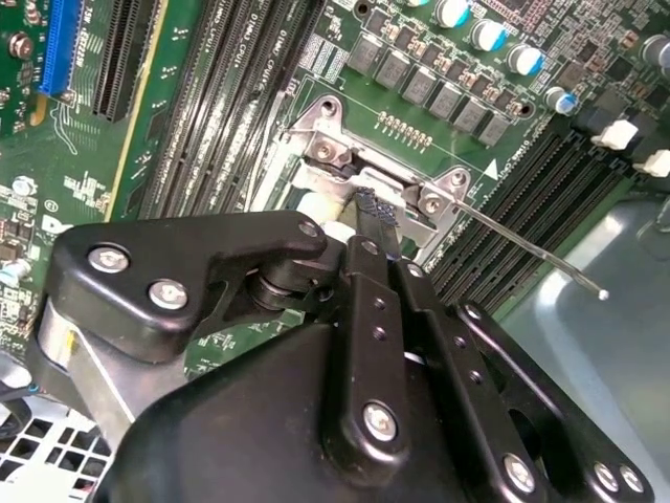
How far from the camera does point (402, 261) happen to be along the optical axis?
134 millimetres

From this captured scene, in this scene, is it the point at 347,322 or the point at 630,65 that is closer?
the point at 347,322

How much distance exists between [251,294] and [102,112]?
85mm

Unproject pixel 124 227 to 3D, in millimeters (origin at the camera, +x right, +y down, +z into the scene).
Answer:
(-39, -4, 78)

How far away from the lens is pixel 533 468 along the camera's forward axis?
68 mm

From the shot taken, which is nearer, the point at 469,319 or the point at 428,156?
the point at 469,319

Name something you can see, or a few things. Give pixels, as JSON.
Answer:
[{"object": "thin wire lever", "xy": [509, 233]}]

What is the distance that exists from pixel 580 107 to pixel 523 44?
0.03m

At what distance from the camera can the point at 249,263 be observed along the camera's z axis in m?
0.10

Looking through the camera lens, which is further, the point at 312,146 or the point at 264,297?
the point at 312,146

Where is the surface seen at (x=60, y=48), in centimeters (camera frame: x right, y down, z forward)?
(-8.6, -6.3, 12.9)

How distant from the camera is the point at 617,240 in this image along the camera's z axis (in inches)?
6.47

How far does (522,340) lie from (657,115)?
0.10 metres

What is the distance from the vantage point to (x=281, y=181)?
158 millimetres

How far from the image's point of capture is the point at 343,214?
157 millimetres

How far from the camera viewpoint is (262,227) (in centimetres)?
10.2

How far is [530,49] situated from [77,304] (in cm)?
13.8

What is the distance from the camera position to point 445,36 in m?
0.13
